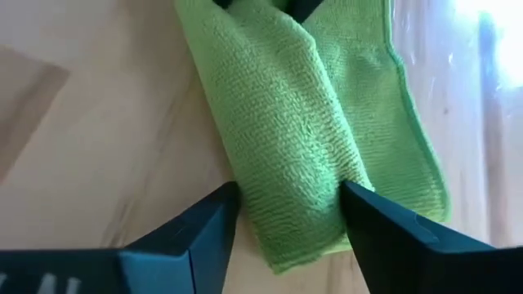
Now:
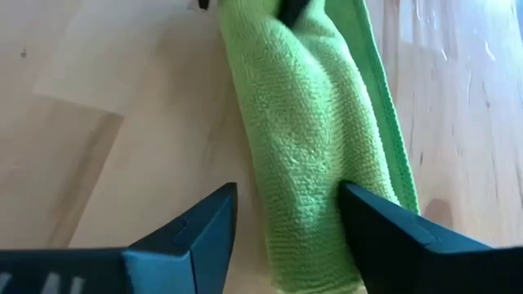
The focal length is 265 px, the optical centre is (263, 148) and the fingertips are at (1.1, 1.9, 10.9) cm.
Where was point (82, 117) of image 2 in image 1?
[19, 65]
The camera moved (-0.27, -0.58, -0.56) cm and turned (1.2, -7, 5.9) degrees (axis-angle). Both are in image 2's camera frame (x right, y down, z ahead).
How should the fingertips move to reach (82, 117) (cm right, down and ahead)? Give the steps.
Same point in image 1: (19, 65)
Lens distortion: small
Corrected for the turn = (19, 65) rotated by (-1.2, 7, -5.9) degrees = (68, 100)
Parallax in y = 100 − 117 = -17 px
Pixels from centre = 100 − 148 = -48 px
Depth = (focal length × move down − pixels from centre × move ahead) / parallax = (265 × (-0.58) − (-48) × (-0.56)) / (-17) = (-153.7 − 26.88) / (-17) = -180.58 / (-17) = 10.6 cm
Right of the camera = (x − centre x) × depth / focal length = (82 − 263) × 10.6 / 265 = -7.2 cm
Down from the camera = (y − centre y) × depth / focal length = (117 − 148) × 10.6 / 265 = -1.2 cm
Offset = (right, down, depth) − fingertips = (-7.2, -1.2, 10.6) − (1.1, 1.9, 10.9) = (-8.3, -3.1, -0.3) cm
Would closing now pinch that exact spot? no
